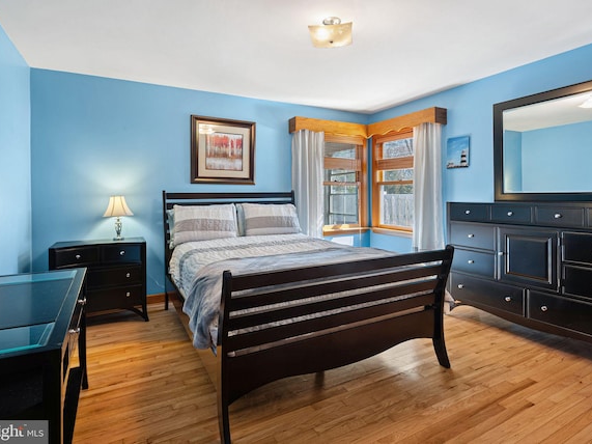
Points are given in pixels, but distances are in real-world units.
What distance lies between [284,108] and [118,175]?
7.32 feet

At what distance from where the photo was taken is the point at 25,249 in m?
3.31

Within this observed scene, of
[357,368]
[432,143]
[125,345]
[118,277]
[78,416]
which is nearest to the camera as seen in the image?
[78,416]

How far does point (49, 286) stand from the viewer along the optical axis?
5.79 ft

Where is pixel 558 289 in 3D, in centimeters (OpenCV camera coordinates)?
(203, 53, 264)

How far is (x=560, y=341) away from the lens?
2831 mm

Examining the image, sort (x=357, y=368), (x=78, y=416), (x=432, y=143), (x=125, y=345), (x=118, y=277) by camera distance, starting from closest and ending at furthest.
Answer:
(x=78, y=416)
(x=357, y=368)
(x=125, y=345)
(x=118, y=277)
(x=432, y=143)

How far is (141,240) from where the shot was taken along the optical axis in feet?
12.1

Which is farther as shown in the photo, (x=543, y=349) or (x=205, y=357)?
(x=543, y=349)

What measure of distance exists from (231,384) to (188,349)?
126 cm

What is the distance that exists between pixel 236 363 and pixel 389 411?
0.91 meters

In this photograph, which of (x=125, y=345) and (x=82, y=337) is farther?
(x=125, y=345)

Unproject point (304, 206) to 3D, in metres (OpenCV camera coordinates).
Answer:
(0.12, -0.20, 4.74)

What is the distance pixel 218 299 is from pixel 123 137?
281cm

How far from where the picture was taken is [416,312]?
2299 mm

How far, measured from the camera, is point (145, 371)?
248 cm

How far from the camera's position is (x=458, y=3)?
2.30 meters

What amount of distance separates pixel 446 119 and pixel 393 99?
76cm

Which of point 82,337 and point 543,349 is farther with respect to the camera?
point 543,349

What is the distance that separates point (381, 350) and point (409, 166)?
10.4ft

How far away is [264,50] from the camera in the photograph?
10.0ft

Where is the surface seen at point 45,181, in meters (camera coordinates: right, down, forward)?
(-2.51, -0.41, 3.59)

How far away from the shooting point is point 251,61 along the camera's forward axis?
3.31 metres
